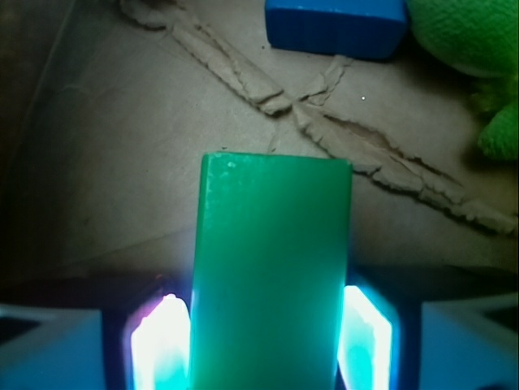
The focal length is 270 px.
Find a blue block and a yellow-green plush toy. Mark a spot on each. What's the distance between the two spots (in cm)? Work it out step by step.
Blue block: at (358, 28), depth ≈ 5.7 cm
Yellow-green plush toy: at (472, 34), depth ≈ 4.3 cm
Offset across the image ≈ 1.8 cm
Depth offset = 5.7 - 4.3 = 1.4 cm
Distance = sqrt(offset across the image^2 + depth offset^2) = sqrt(1.8^2 + 1.4^2) = 2.3 cm
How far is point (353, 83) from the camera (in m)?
0.069
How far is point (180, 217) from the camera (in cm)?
7.1
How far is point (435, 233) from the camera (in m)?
0.064
